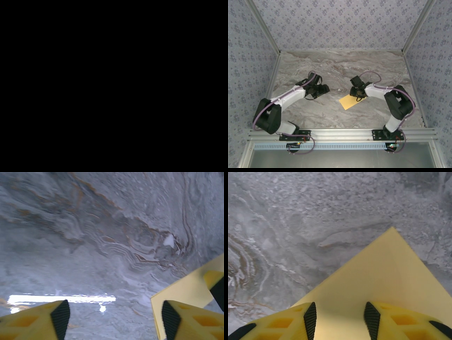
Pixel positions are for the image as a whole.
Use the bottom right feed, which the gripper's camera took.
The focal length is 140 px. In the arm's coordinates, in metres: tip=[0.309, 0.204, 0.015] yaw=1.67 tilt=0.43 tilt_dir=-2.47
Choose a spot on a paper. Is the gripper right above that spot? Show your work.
Paper: pixel (382, 277)
Going straight down, the gripper lands at: (343, 305)
Error right in the image ≈ 0.026 m
Error up in the image ≈ 0.022 m
Image right, in the arm's axes = (cos(yaw), sin(yaw)) = (cos(1.67), sin(1.67)) = (-0.099, 0.995)
Image up, in the arm's axes = (-sin(yaw), cos(yaw)) = (-0.995, -0.099)
Move = error right * image right + error up * image up = 0.026 * (-0.099, 0.995) + 0.022 * (-0.995, -0.099) = (-0.024, 0.024) m
Target = tip + move = (0.309, 0.204) + (-0.024, 0.024) = (0.285, 0.228) m
Distance to move = sqrt((-0.024)^2 + 0.024^2) = 0.034 m
Lined up (within 0.02 m)? 0.034 >= 0.02, so no
